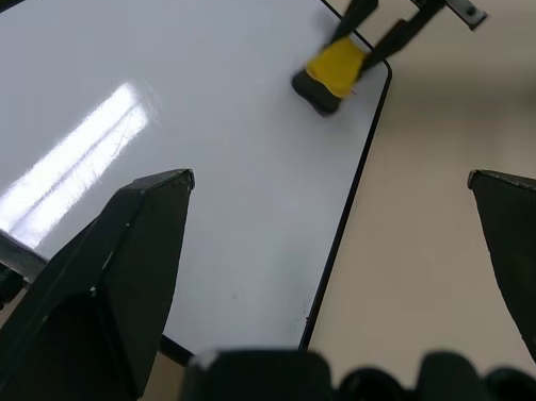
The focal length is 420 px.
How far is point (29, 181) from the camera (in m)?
0.156
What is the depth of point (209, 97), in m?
0.227
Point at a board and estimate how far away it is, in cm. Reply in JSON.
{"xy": [172, 82], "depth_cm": 21.6}
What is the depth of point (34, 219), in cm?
15.1
